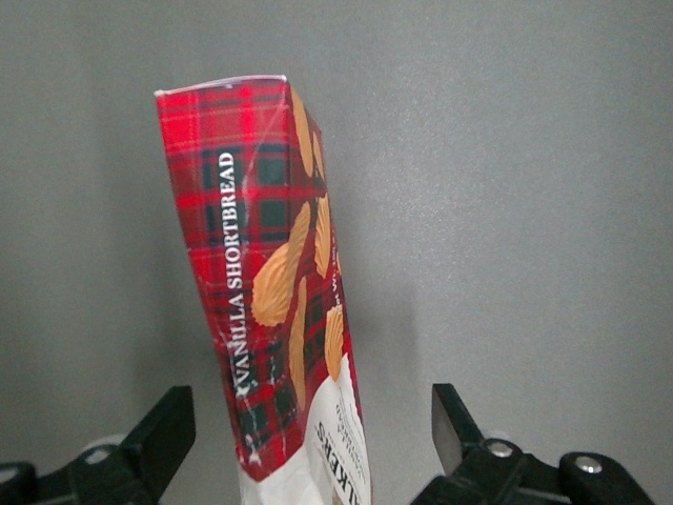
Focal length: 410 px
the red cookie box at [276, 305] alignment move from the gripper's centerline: 0.01 meters to the left and 0.04 meters up.
